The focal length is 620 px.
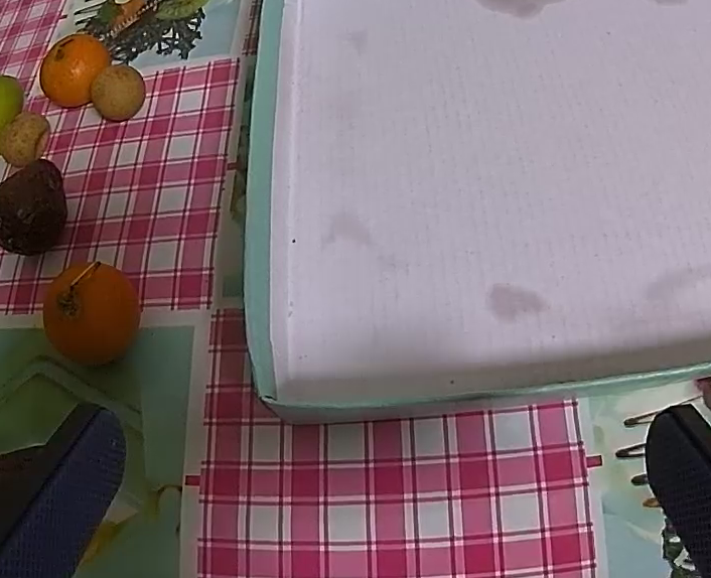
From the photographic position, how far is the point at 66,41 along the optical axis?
25.3 centimetres

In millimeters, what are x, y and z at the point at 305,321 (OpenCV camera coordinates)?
(-17, 11, 210)

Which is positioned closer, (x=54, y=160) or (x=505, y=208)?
(x=505, y=208)

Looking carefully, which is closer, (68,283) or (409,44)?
(68,283)

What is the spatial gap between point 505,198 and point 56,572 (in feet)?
0.613

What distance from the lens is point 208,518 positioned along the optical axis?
7.36 inches

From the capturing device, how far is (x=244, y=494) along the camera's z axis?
0.190 meters

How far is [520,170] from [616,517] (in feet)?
0.419

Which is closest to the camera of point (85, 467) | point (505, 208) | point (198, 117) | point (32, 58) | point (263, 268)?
point (85, 467)

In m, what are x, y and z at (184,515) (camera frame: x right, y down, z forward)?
(-0.056, 0.075, 0.188)

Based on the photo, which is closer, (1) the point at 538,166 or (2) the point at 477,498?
(2) the point at 477,498

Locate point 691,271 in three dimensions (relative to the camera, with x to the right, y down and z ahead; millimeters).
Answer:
(118, -4, 196)

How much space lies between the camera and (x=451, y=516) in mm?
178

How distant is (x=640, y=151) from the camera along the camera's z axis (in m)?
0.217

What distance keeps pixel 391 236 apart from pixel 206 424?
9.1 cm

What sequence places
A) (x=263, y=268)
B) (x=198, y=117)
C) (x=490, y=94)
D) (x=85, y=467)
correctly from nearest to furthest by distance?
1. (x=85, y=467)
2. (x=263, y=268)
3. (x=490, y=94)
4. (x=198, y=117)

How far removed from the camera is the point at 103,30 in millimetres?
298

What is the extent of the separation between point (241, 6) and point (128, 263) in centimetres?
14.7

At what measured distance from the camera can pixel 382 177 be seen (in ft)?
0.747

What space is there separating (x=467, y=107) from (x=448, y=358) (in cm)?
10.3

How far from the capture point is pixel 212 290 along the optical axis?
0.222 meters

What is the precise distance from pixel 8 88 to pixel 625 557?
322 mm

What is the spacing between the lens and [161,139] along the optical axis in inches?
10.10
